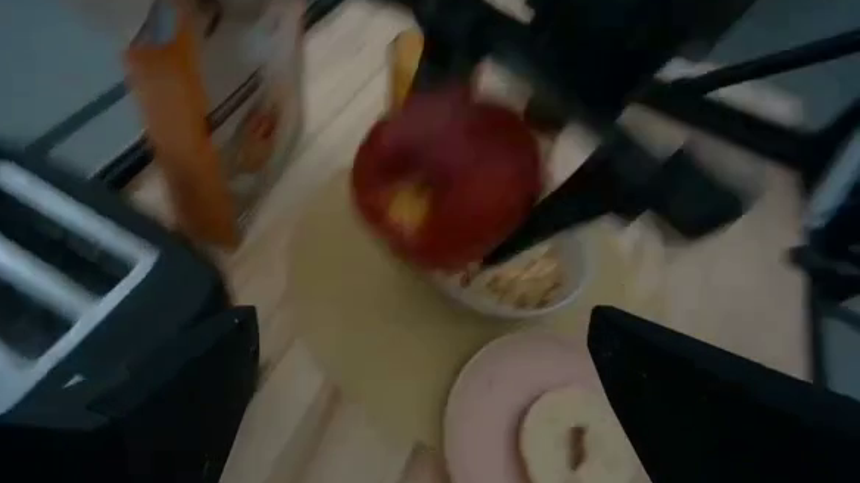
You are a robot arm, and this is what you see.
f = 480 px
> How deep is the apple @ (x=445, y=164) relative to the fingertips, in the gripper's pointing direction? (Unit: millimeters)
121 mm
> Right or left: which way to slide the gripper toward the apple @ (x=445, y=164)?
right
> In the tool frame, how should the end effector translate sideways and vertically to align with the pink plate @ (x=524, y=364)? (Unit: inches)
right: 4.4 in and down: 7.7 in
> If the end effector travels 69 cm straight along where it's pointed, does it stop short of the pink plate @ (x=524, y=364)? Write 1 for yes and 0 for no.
0
